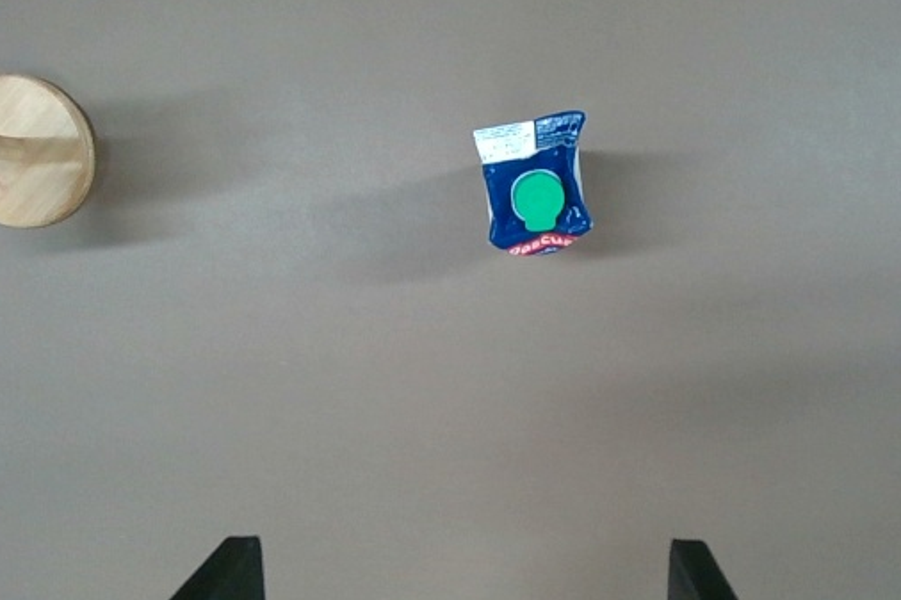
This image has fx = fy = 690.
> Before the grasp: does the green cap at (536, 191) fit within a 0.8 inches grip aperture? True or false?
false
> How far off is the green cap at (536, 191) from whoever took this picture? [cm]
about 42.1 centimeters
